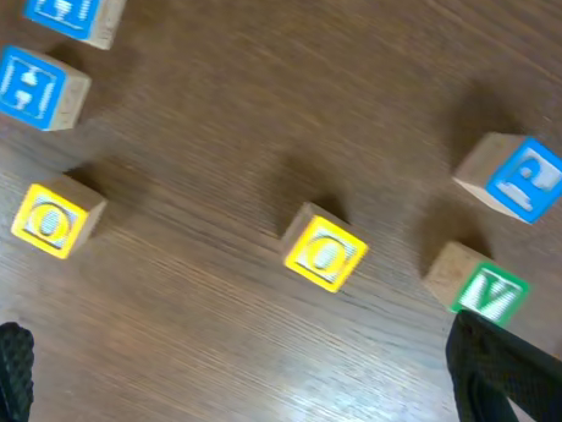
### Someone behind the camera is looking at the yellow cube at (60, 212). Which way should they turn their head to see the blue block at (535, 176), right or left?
right

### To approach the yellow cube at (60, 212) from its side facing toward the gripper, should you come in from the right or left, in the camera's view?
right

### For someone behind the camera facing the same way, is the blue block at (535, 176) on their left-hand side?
no

